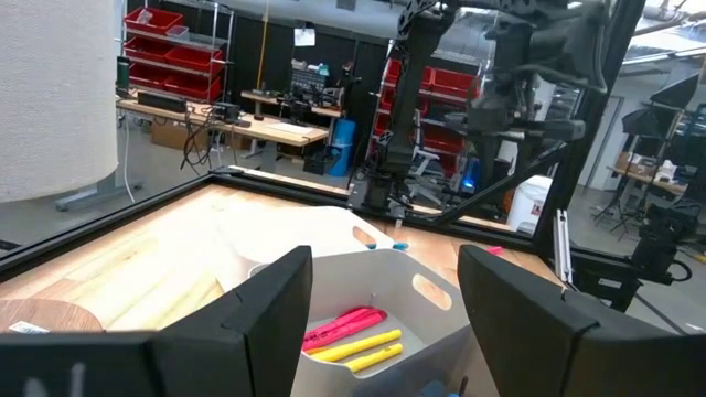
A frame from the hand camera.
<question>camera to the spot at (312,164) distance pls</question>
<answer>8.2 ft</answer>
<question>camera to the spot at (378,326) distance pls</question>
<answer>1.3 ft</answer>
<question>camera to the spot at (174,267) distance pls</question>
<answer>1.5 ft</answer>
